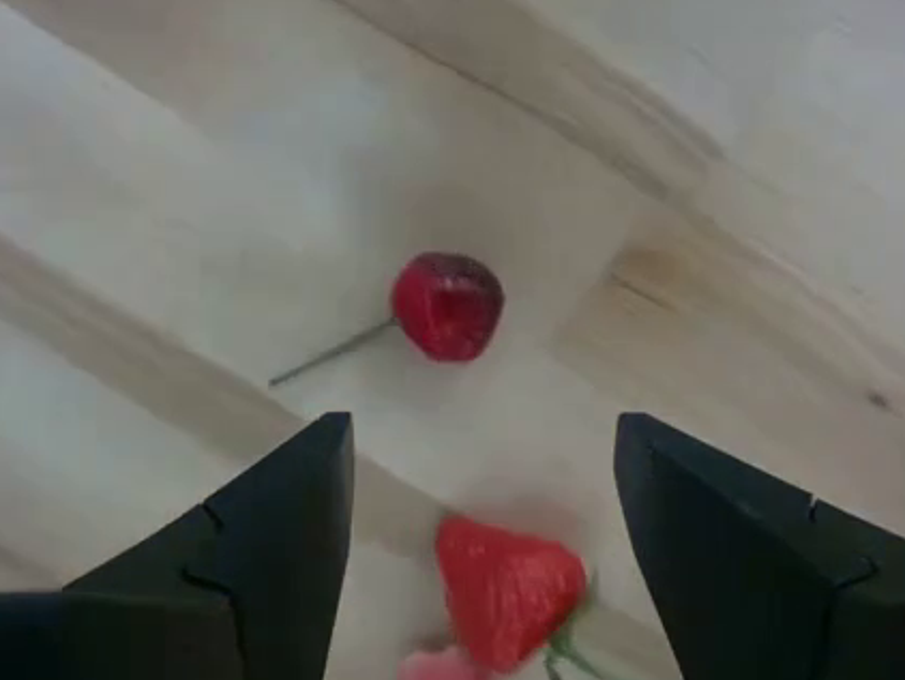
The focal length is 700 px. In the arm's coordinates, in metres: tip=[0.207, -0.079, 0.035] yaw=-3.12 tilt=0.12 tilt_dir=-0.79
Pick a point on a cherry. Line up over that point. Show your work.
Cherry: at (449, 307)
Where the gripper would land: (503, 349)
Offset right in the image ≈ -0.012 m
Offset up in the image ≈ 0.014 m
Image right, in the arm's axes = (cos(yaw), sin(yaw)) = (cos(-3.12), sin(-3.12)) = (-1.000, -0.022)
Image up, in the arm's axes = (-sin(yaw), cos(yaw)) = (0.022, -1.000)
Move = offset right × image right + offset up × image up = -0.012 × (-1.000, -0.022) + 0.014 × (0.022, -1.000) = (0.012, -0.014) m
Goal = tip + move = (0.207, -0.079) + (0.012, -0.014) = (0.219, -0.093) m
Distance to move = √(0.012² + (-0.014)²) = 0.018 m
Already lined up (within 0.02 m)? 0.018 < 0.02, so yes
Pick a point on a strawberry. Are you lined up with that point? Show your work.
Strawberry: at (509, 582)
Where the gripper would land: (503, 349)
Offset right in the image ≈ 0.002 m
Offset up in the image ≈ -0.045 m
Image right, in the arm's axes = (cos(yaw), sin(yaw)) = (cos(-3.12), sin(-3.12)) = (-1.000, -0.022)
Image up, in the arm's axes = (-sin(yaw), cos(yaw)) = (0.022, -1.000)
Move = offset right × image right + offset up × image up = 0.002 × (-1.000, -0.022) + (-0.045) × (0.022, -1.000) = (-0.003, 0.045) m
Goal = tip + move = (0.207, -0.079) + (-0.003, 0.045) = (0.204, -0.034) m
Distance to move = √((-0.003)² + 0.045²) = 0.045 m
Lined up (within 0.02 m)? 0.045 ≥ 0.02, so no
